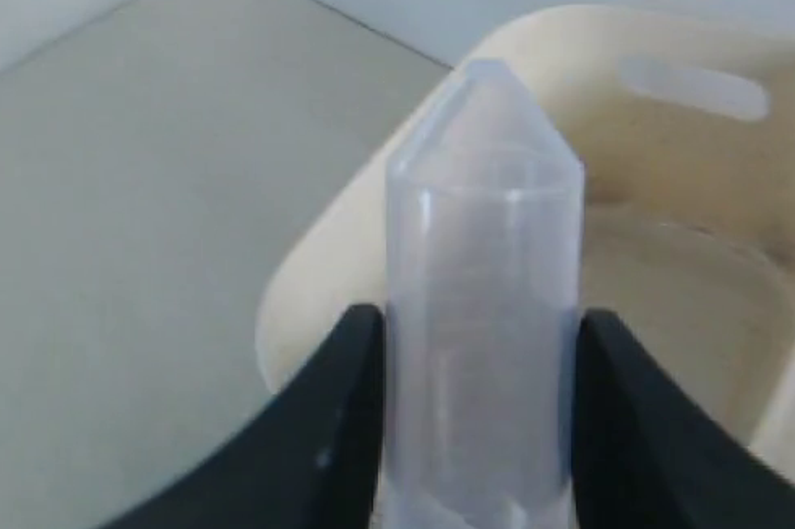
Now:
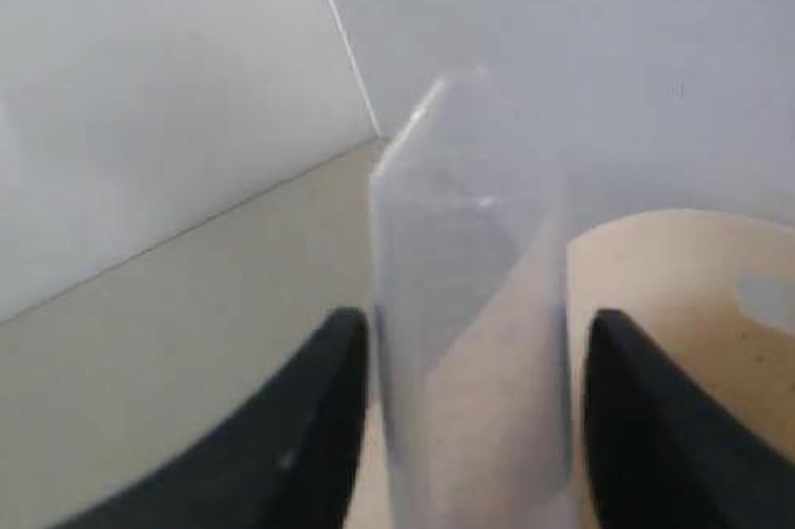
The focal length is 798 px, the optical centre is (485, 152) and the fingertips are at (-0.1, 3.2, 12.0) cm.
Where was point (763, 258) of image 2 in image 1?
[646, 41]
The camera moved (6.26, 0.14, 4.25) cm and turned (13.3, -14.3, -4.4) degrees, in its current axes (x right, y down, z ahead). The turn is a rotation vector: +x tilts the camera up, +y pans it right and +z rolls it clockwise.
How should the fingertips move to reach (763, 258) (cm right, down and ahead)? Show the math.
Same point in image 1: (646, 41)
Lens distortion: small
Corrected for the turn = (646, 41) rotated by (-13.3, 14.3, 4.4) degrees = (870, 248)
Disparity in x = 870 - 763 = 107 px
Pixels from centre = 870 - 485 = 385 px
Depth = (focal length · move right - pixels from centre · move ahead) / disparity = (798 · 6.26 - 385 · 4.25) / 107 = (4995.48 - 1636.25) / 107 = 3359.23 / 107 = 31.4 cm
Right of the camera = (x - centre x) · depth / focal length = (763 - 485) · 31.4 / 798 = 10.9 cm
Down from the camera = (y - centre y) · depth / focal length = (258 - 152) · 31.4 / 798 = 4.2 cm
Offset = (right, down, depth) - fingertips = (10.9, 4.2, 31.4) - (-0.1, 3.2, 12.0) = (11.0, 1.0, 19.4) cm
Between the fingers? no
